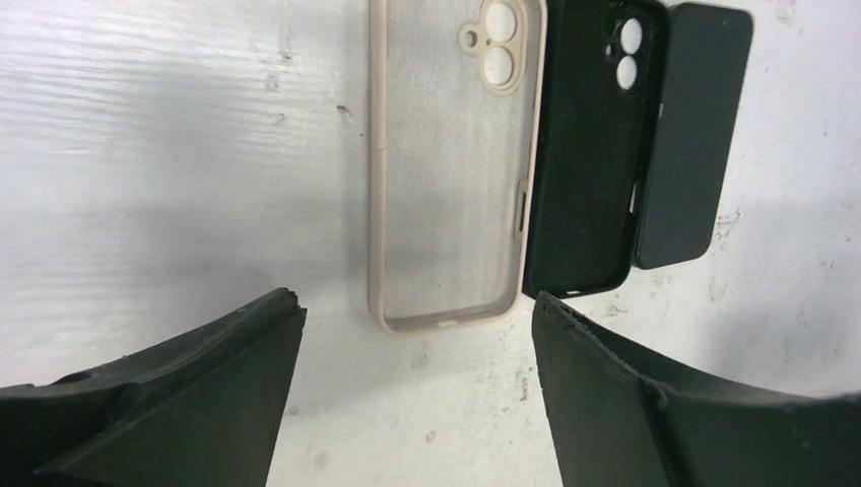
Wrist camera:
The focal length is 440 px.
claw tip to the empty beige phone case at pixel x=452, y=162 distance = 3 inches
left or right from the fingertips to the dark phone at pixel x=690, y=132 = right
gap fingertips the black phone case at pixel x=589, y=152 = 5 inches
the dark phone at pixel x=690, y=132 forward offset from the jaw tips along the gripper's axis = 5 inches
